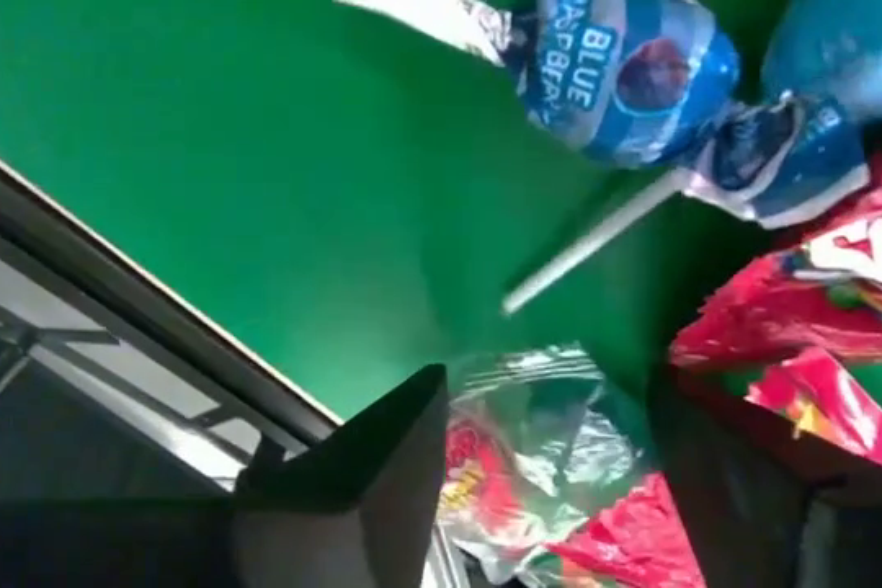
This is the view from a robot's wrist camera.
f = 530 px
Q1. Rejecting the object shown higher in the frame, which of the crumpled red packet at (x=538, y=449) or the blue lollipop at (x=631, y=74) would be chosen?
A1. the crumpled red packet

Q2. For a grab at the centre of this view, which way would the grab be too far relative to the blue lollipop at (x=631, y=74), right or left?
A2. left

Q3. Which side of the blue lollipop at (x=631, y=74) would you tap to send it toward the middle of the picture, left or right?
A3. right

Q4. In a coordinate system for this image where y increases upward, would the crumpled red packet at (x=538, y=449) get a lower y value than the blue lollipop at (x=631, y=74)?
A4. yes

